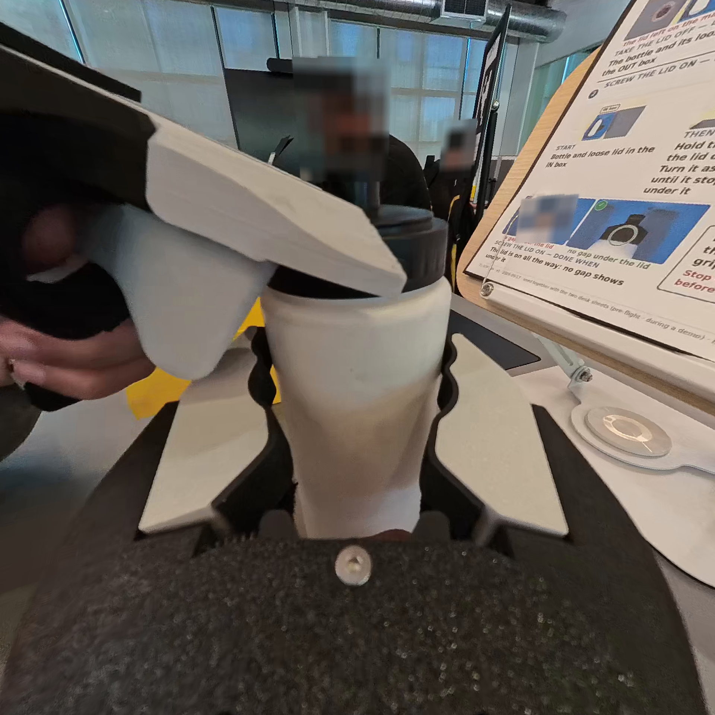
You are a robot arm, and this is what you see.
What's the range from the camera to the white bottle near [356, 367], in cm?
Roughly 9.5 centimeters
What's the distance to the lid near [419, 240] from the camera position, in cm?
Roughly 8.3 centimeters
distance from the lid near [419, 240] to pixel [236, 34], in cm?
Roughly 572.1 centimeters
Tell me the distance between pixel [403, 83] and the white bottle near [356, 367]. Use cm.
Roughly 630.7 centimeters
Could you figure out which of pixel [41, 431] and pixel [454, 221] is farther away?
Pixel [454, 221]
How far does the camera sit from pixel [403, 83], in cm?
Roughly 468.0 centimeters
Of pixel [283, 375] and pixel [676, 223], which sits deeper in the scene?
Pixel [676, 223]
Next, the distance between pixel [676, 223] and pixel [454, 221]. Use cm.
Roughly 118.0 centimeters
